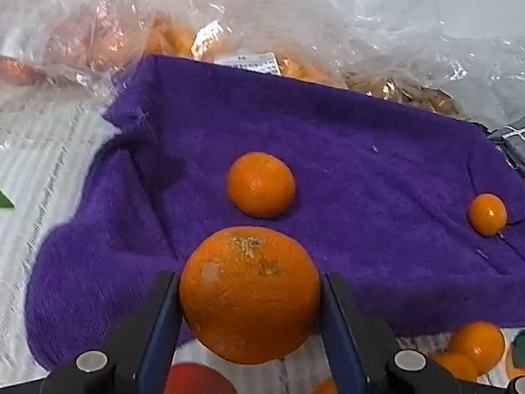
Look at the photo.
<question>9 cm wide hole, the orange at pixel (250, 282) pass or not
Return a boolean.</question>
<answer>True</answer>
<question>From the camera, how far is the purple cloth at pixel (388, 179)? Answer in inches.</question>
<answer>About 12.2 in from the camera.</answer>
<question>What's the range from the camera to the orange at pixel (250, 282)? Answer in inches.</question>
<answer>It's 3.9 in away.</answer>
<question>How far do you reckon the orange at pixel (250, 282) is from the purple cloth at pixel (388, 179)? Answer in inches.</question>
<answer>Somewhere around 9.4 in.</answer>
